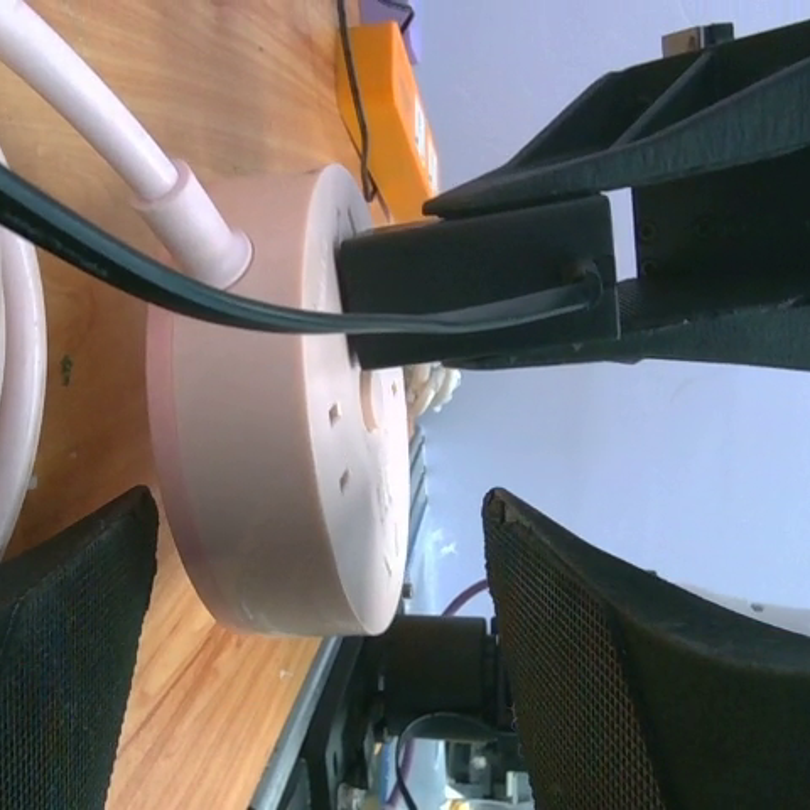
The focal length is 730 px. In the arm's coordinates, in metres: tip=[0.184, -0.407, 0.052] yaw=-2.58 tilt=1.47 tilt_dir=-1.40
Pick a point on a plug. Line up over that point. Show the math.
Plug: at (466, 279)
Going straight down, the gripper lands at: (313, 502)
Gap right in the image ≈ -0.018 m (measured in the arm's xy plane; from this camera angle, the point appears right of the landing spot)
Gap up in the image ≈ 0.036 m
Image right, in the arm's axes = (cos(yaw), sin(yaw)) = (cos(-2.58), sin(-2.58)) = (-0.846, -0.533)
Image up, in the arm's axes = (-sin(yaw), cos(yaw)) = (0.533, -0.846)
Move = gap right × image right + gap up × image up = -0.018 × (-0.846, -0.533) + 0.036 × (0.533, -0.846) = (0.034, -0.021) m
New position = tip + move = (0.184, -0.407) + (0.034, -0.021) = (0.218, -0.428) m
Distance to move = √(0.034² + (-0.021)²) = 0.040 m
Lined up to begin with (within 0.02 m)? 0.040 ≥ 0.02, so no
